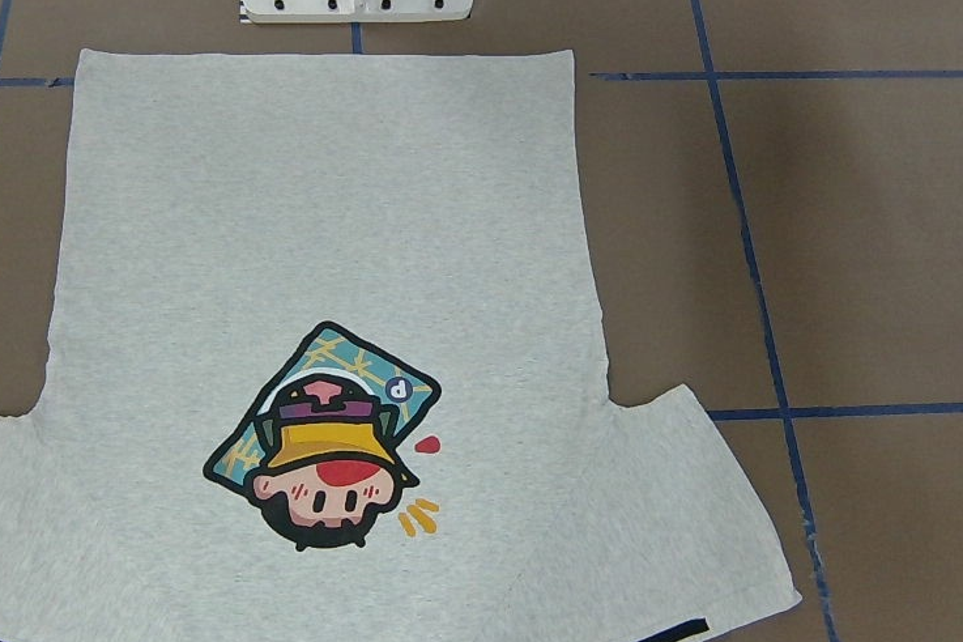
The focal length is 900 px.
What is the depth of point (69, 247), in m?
0.891
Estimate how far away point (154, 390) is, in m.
0.833
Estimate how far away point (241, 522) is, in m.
0.789
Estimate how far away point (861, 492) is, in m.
0.826
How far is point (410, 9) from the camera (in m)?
1.025
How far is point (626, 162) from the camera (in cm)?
96.8
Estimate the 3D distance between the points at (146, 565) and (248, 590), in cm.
9.0
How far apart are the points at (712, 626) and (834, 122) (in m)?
0.576
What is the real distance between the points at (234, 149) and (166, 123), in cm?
8.1
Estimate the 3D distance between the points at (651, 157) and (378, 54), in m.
0.323
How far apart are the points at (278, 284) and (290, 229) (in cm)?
6.4
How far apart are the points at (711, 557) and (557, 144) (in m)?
0.447
